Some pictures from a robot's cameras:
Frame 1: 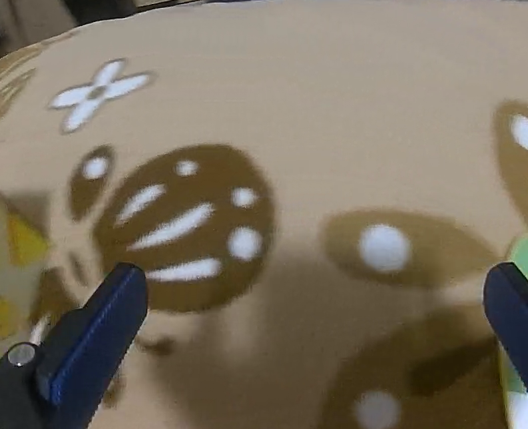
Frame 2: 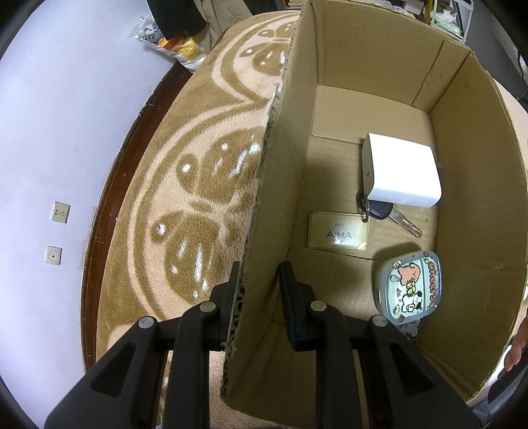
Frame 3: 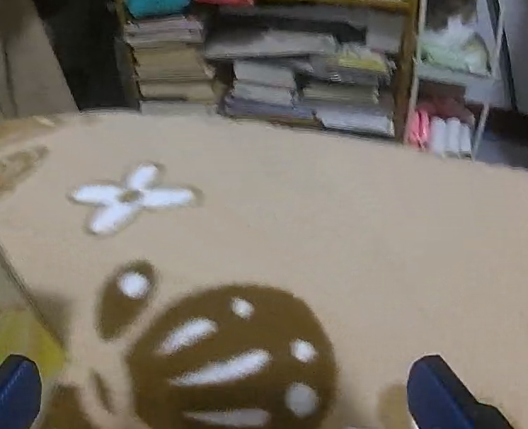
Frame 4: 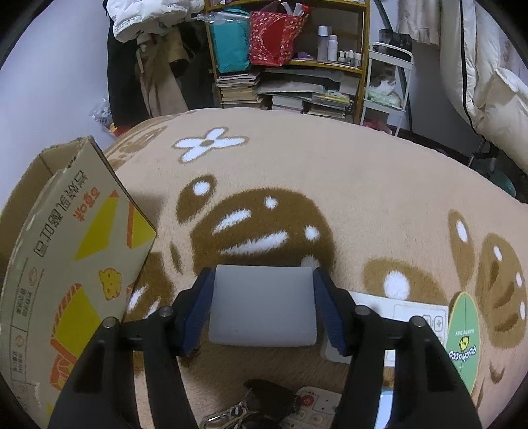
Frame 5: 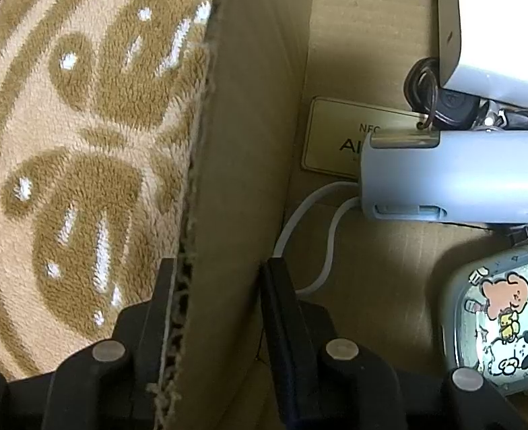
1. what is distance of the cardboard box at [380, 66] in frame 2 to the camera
From the lens, the cardboard box at [380, 66] in frame 2 is about 12 cm away.
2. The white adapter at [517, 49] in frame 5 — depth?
The white adapter at [517, 49] in frame 5 is at a depth of 12 cm.
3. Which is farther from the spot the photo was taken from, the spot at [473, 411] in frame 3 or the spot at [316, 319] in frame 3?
Of the spot at [473, 411] in frame 3 and the spot at [316, 319] in frame 3, the more distant from the viewpoint is the spot at [316, 319] in frame 3.
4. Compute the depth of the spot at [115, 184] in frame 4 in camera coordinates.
Relative to the camera, the spot at [115, 184] in frame 4 sits at a depth of 11 cm.
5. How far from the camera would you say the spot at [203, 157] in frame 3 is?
The distance between the lens and the spot at [203, 157] in frame 3 is 40 cm.
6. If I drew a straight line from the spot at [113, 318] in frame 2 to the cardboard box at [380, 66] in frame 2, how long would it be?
The spot at [113, 318] in frame 2 and the cardboard box at [380, 66] in frame 2 sit about 44 cm from each other.
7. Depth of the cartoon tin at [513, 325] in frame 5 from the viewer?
The cartoon tin at [513, 325] in frame 5 is at a depth of 12 cm.
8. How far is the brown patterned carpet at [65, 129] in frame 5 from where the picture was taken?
The z-distance from the camera to the brown patterned carpet at [65, 129] in frame 5 is 20 cm.
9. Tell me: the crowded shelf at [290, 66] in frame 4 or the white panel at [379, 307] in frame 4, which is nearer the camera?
Comparing the crowded shelf at [290, 66] in frame 4 and the white panel at [379, 307] in frame 4, the smaller distance from the camera belongs to the white panel.
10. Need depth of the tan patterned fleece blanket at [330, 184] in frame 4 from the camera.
The range from the camera to the tan patterned fleece blanket at [330, 184] in frame 4 is 20 cm.
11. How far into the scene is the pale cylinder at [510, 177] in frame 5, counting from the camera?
Relative to the camera, the pale cylinder at [510, 177] in frame 5 sits at a depth of 12 cm.
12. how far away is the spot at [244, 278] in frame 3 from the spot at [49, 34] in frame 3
The actual distance between the spot at [49, 34] in frame 3 and the spot at [244, 278] in frame 3 is close to 95 cm.
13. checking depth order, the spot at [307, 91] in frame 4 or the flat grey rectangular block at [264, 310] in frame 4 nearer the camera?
Of the spot at [307, 91] in frame 4 and the flat grey rectangular block at [264, 310] in frame 4, the shallower in depth is the flat grey rectangular block at [264, 310] in frame 4.
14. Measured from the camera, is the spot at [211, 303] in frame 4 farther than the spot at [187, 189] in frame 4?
No.
